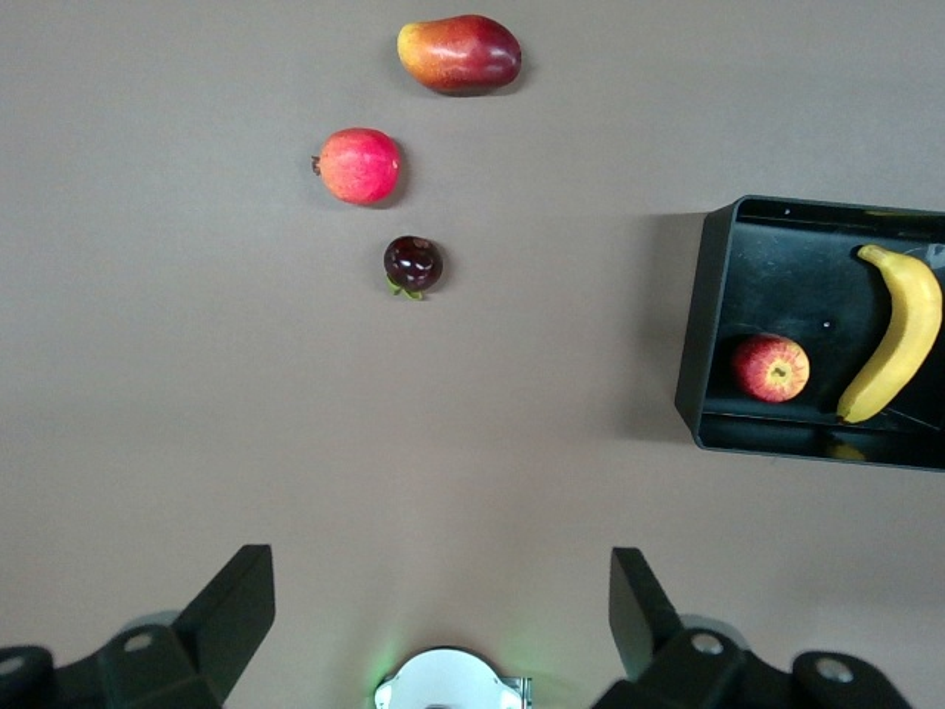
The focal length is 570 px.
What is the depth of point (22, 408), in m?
0.69
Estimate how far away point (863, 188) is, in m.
0.60
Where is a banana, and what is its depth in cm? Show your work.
Location: (913, 287)
Edges: (884, 406), (903, 254)
Apparent span = sqrt((903 - 884)^2 + (406 - 254)^2) = 153 px
True span: about 15.9 cm
Depth = focal length * true span / apparent span = 570 * 15.9 / 153 = 59.2 cm
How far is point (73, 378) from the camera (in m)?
0.68
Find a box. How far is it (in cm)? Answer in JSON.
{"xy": [778, 269], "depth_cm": 61.6}
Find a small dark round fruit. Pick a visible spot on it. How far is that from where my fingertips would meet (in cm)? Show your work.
Where the fingertips would meet: at (441, 577), depth: about 16.4 cm
Small dark round fruit: at (411, 257), depth: about 58.2 cm
Forward = object depth - fingertip depth = 58.2 - 16.4 = 41.8 cm
Right of the fingertips: about -5.7 cm
Down from the fingertips: about -16.7 cm
Total distance = sqrt(forward^2 + right^2 + down^2) = sqrt(41.8^2 + (-5.7)^2 + (-16.7)^2) = 45.4 cm
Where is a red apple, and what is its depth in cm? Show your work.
Location: (770, 362)
Edges: (770, 334), (770, 401)
Apparent span = 401 - 334 = 67 px
True span: about 6.8 cm
Depth = focal length * true span / apparent span = 570 * 6.8 / 67 = 57.9 cm
